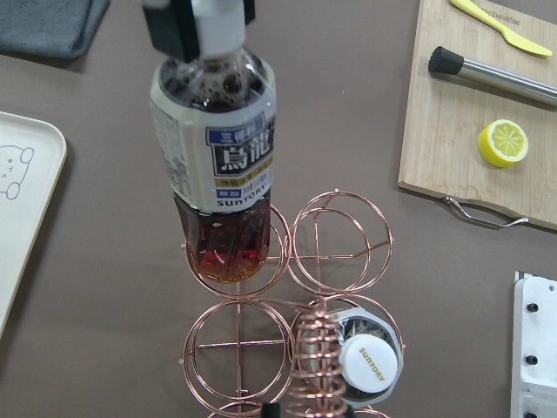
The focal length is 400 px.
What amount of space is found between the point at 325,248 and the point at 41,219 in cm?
30.4

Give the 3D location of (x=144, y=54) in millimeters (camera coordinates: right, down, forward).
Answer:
(-164, -192, 496)

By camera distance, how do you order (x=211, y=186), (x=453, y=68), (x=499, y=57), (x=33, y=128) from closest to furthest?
(x=211, y=186) → (x=33, y=128) → (x=453, y=68) → (x=499, y=57)

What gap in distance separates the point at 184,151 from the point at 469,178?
42.0cm

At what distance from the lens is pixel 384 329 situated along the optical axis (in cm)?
32.9

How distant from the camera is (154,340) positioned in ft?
1.34

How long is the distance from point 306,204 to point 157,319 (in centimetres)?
20.7

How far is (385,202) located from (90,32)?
0.41 meters

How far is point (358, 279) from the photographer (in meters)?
0.46

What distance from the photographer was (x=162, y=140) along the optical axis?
0.22m

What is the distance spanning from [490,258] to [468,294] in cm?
5.8

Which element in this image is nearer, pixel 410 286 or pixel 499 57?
pixel 410 286

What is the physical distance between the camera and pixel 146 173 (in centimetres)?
45.5

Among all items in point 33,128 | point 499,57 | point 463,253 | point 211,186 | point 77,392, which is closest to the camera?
point 211,186

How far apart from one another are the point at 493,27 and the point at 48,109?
0.62 m

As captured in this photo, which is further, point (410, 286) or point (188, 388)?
point (410, 286)

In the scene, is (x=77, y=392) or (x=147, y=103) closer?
(x=77, y=392)

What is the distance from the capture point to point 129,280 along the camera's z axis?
420 millimetres

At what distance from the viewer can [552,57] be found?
611mm

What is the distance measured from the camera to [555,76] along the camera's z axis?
1.972ft

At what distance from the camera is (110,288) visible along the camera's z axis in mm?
414

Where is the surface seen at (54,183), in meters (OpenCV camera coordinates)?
(-0.236, -0.030, 0.426)

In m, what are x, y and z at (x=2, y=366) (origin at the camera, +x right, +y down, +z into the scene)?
(-0.261, 0.146, 0.378)
